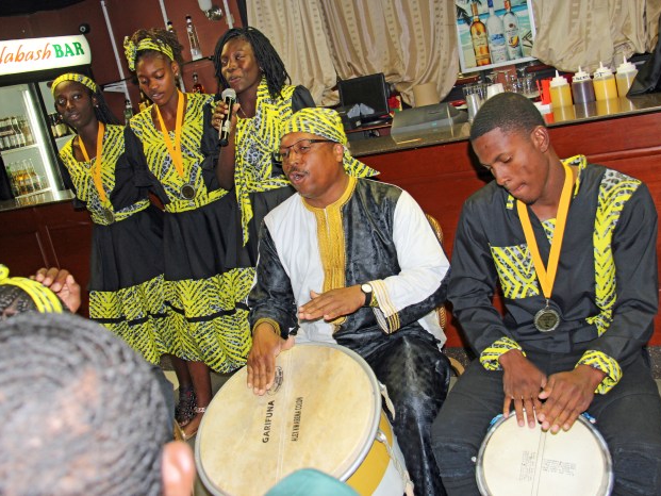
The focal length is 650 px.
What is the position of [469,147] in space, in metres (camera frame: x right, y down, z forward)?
(0.67, -0.49, 3.15)

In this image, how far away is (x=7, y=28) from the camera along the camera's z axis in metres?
7.45

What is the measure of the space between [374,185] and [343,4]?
4568 mm

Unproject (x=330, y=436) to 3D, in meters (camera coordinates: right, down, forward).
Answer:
(0.00, 0.52, 1.78)

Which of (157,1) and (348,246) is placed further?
(157,1)

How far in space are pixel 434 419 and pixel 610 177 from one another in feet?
3.16

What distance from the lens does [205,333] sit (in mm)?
3401

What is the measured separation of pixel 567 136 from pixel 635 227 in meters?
1.03

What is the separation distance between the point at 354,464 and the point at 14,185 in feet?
21.2

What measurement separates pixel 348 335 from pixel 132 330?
1691 mm

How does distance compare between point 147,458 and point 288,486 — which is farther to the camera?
point 288,486

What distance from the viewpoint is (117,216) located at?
11.4 feet

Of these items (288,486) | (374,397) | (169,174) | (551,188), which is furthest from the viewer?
(169,174)

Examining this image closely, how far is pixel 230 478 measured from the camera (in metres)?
1.77

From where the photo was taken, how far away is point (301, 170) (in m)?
2.48

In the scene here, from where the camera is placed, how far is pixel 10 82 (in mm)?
6888

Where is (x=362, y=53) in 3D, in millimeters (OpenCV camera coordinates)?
(323, -1974, 6599)

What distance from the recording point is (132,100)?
787 cm

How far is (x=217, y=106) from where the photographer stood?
121 inches

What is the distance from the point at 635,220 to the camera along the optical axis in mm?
2041

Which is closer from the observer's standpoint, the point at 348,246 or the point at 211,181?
the point at 348,246

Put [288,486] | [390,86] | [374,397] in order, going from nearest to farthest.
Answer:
[288,486], [374,397], [390,86]

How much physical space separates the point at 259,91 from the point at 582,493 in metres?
2.20
